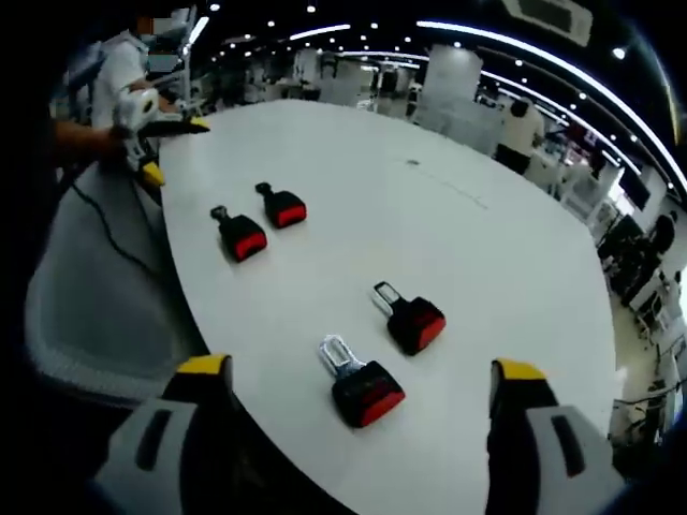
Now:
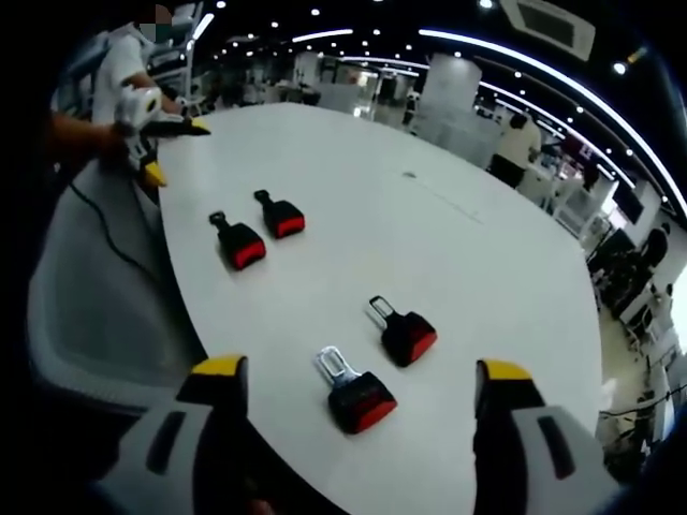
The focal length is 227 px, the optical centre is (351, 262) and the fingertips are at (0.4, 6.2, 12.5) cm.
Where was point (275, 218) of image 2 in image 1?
[276, 208]
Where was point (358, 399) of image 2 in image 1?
[363, 389]
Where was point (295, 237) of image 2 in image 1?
[297, 227]
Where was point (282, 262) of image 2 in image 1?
[284, 252]
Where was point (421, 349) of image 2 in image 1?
[429, 336]
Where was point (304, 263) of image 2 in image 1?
[306, 252]
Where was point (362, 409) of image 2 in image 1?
[367, 401]
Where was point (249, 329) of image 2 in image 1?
[249, 321]
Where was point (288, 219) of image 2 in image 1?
[289, 208]
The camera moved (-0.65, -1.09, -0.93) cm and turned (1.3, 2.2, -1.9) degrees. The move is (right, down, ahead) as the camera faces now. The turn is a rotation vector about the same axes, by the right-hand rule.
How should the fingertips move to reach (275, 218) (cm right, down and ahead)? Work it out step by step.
Same point in image 1: (276, 208)
Lens distortion: small
Corrected for the turn = (276, 208) rotated by (-1.3, -2.2, 1.9) degrees = (268, 210)
Disparity in y = 210 - 218 = -8 px, too small to triangulate
Depth by eye ≈ 32.2 cm
Right of the camera ≈ -11.5 cm
Down from the camera ≈ -6.6 cm
Offset = (right, down, depth) - fingertips = (-11.5, -6.6, 32.2) - (0.4, 6.2, 12.5) = (-11.9, -12.8, 19.7) cm
Between the fingers? no
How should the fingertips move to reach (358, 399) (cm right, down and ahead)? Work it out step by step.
Same point in image 1: (363, 389)
Lens distortion: too large to triangulate
Depth by eye ≈ 17.3 cm
Right of the camera ≈ 0.6 cm
Down from the camera ≈ 12.0 cm
Offset = (right, down, depth) - fingertips = (0.6, 12.0, 17.3) - (0.4, 6.2, 12.5) = (0.2, 5.8, 4.8) cm
Between the fingers? no
